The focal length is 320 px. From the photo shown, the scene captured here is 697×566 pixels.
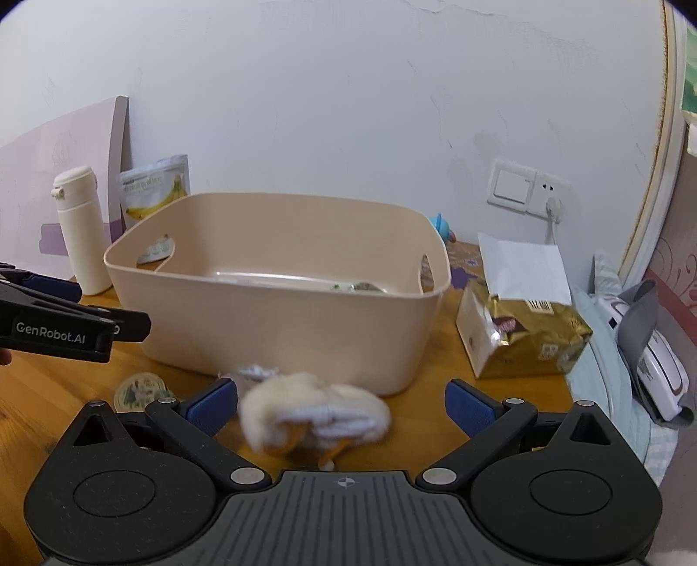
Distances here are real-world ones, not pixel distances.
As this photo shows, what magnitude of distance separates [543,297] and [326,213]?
27.0cm

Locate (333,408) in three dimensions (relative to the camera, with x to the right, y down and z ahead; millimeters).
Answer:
(-7, 62, 194)

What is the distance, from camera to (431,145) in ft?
1.695

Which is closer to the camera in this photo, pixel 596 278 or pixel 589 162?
pixel 589 162

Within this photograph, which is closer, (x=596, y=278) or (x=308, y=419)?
(x=308, y=419)

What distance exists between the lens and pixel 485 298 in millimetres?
312

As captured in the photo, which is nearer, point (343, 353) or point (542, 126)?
point (343, 353)

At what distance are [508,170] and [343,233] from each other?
1.204 feet

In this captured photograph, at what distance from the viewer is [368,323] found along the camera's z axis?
8.48 inches

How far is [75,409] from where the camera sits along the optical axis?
22.2 cm

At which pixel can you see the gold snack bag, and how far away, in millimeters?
(523,335), 273 millimeters

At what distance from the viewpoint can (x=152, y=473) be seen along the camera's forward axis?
5.2 cm

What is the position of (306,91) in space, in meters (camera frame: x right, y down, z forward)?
(-0.067, -0.385, 0.488)

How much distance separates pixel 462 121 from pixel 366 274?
1.136 feet

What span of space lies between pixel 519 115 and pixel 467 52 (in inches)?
5.80

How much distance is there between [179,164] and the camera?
0.434 m

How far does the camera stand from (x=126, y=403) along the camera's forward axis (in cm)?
22.0

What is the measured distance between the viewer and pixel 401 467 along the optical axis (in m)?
0.227
